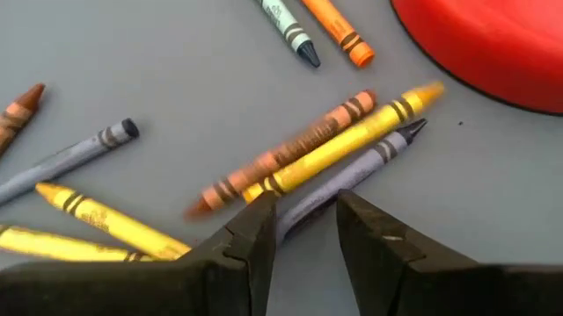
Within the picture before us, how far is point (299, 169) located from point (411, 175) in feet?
0.145

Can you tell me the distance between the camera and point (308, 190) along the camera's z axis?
115 mm

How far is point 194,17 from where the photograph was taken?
0.457ft

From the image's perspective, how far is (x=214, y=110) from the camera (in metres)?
0.127

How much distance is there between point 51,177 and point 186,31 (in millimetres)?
90

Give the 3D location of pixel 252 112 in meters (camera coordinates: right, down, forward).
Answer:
(-0.013, -0.019, 0.125)

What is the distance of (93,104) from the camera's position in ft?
0.437

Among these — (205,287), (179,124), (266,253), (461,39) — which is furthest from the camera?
(179,124)

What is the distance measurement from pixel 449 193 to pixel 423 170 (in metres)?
0.013

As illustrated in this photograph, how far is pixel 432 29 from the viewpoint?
0.374 ft

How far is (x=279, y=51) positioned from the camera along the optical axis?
13.1cm

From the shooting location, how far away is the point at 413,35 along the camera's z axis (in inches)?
4.87

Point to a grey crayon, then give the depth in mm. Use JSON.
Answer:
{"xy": [361, 167], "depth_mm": 114}

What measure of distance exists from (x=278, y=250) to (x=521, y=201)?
0.306 ft

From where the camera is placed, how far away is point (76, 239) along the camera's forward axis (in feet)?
0.387

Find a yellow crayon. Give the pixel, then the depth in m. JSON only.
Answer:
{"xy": [343, 145], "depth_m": 0.113}

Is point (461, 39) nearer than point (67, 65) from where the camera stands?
Yes

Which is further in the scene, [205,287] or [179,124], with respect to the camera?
[179,124]

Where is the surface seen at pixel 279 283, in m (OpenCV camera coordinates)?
(-0.001, 0.048, 0.108)
